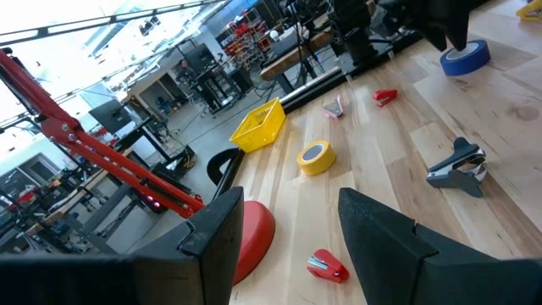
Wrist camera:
If the image's left-right axis were kept as is, which side of the yellow tape roll at (317, 157) would the blue tape roll at (460, 63) be on: left or right? Answer: right
After rotating the frame by 180°, which direction from the yellow tape roll at (317, 157), left or right, would you look to find the blue tape roll at (460, 63)? Answer: left
